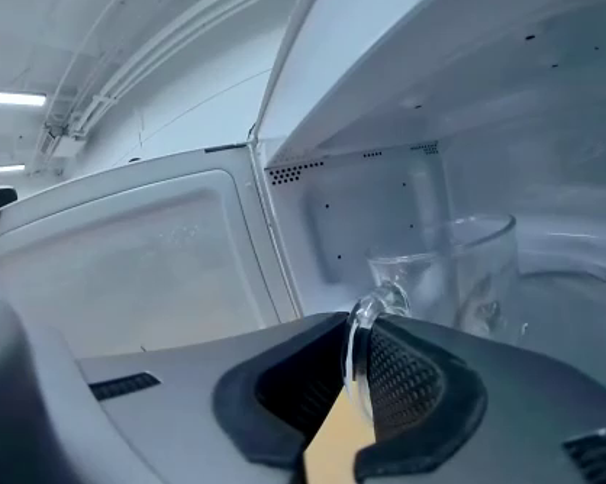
Input: Let me know the depth of pixel (190, 134). No need to be exact.
Output: about 222 centimetres
Input: whats closer to the camera pixel (277, 186) or pixel (441, 236)
Output: pixel (277, 186)
Input: What's the distance between pixel (274, 278) and pixel (239, 323)? No need to be exact.
Output: about 6 centimetres
Input: Is pixel (261, 244) more distant from the camera than 54 centimetres?
Output: no
Input: Depth to pixel (222, 320), please. No need to be exact.
Output: about 23 centimetres
